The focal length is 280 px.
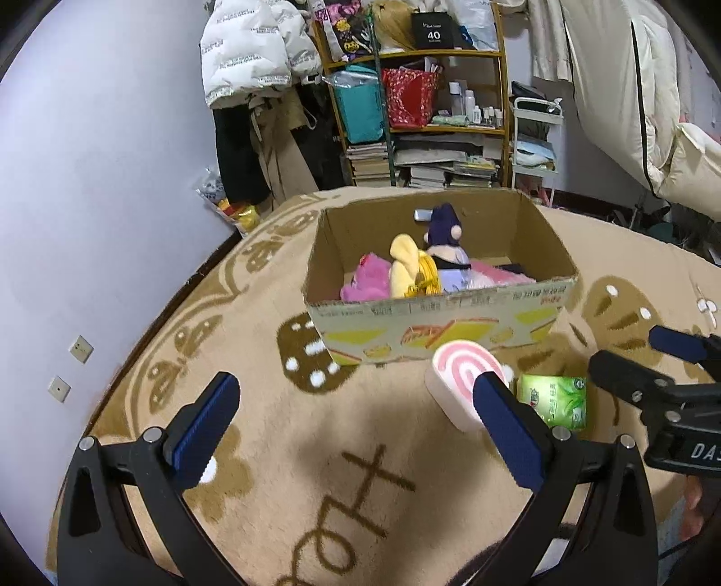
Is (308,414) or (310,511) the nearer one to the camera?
(310,511)

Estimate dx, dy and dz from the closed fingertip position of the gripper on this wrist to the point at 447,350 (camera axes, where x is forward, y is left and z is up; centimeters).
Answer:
(9.9, -7.9, -1.3)

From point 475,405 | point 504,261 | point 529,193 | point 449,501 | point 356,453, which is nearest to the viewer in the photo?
point 475,405

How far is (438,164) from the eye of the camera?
1.042m

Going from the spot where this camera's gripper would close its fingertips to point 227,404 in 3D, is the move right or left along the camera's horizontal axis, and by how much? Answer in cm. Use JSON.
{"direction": "left", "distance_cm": 4.9}

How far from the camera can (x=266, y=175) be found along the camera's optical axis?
107.4 cm

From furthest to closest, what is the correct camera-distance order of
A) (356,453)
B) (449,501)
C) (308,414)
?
(308,414) > (356,453) > (449,501)

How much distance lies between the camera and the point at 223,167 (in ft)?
3.150

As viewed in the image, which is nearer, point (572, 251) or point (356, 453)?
point (356, 453)

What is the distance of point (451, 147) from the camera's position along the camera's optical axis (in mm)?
1004

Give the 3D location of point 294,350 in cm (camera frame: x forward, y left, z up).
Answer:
(31.4, 7.2, -6.6)

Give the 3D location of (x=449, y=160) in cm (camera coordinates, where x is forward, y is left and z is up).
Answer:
(100.4, -38.1, 55.1)

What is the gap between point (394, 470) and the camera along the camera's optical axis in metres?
0.213

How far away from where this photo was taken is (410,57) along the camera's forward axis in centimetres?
74.6

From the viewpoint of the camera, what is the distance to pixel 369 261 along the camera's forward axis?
0.314 m

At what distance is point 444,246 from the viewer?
284 millimetres

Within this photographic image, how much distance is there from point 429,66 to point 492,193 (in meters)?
0.858

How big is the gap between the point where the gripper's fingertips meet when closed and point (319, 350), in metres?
0.187

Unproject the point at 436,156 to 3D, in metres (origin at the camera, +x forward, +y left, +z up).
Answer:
(1.020, -0.332, 0.571)

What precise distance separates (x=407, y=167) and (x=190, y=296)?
3.286 ft

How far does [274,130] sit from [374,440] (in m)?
1.148

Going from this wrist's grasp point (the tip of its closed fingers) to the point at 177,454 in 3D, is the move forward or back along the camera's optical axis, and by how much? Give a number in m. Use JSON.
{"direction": "back", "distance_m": 0.074}

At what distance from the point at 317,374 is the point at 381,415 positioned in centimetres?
8.5

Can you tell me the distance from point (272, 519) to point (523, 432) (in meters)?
0.246

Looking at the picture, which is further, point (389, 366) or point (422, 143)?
point (422, 143)

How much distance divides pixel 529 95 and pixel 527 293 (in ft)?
3.157

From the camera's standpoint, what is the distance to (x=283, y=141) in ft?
3.306
